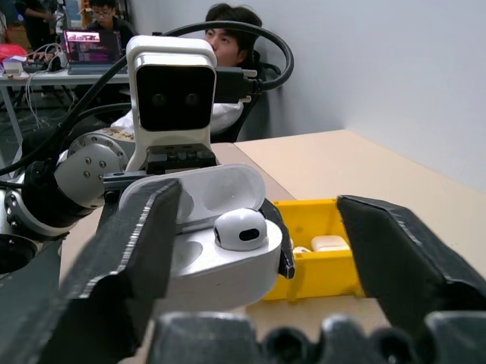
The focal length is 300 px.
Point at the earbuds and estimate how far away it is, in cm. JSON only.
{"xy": [239, 230], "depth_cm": 10.4}
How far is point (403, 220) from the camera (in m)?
0.07
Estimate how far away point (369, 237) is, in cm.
8.4
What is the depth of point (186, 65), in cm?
15.0
